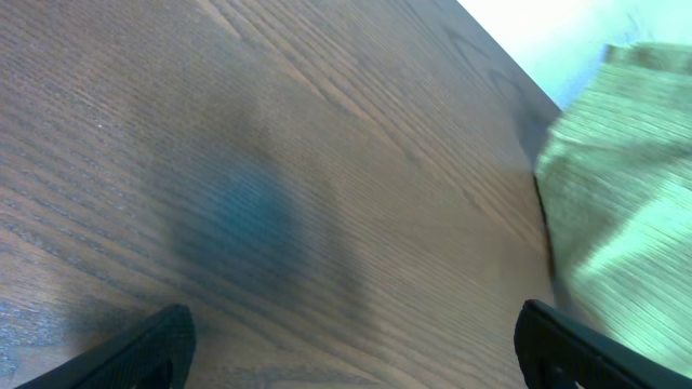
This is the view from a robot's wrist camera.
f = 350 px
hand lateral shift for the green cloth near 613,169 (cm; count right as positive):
+28.9
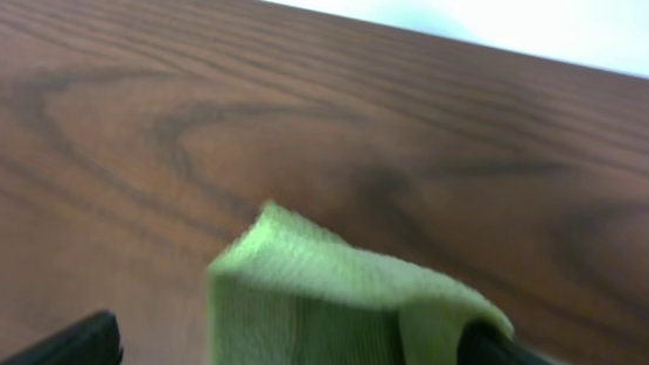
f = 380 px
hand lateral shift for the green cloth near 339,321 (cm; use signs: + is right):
+2.3
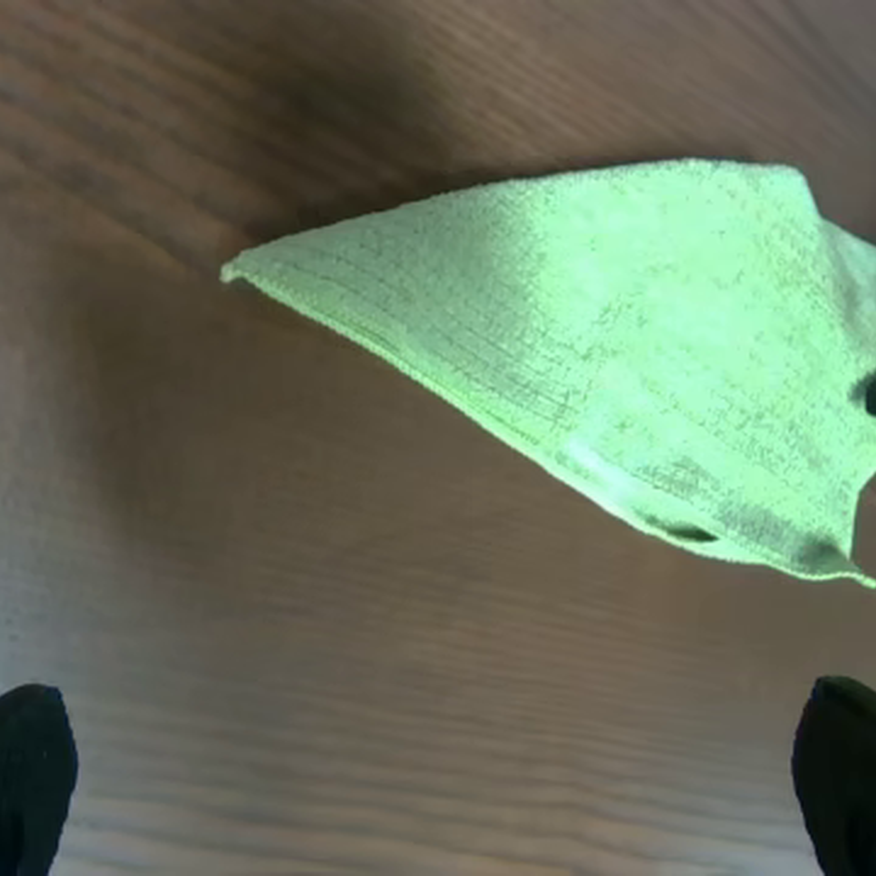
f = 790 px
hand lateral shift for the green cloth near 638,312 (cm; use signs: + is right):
+8.9
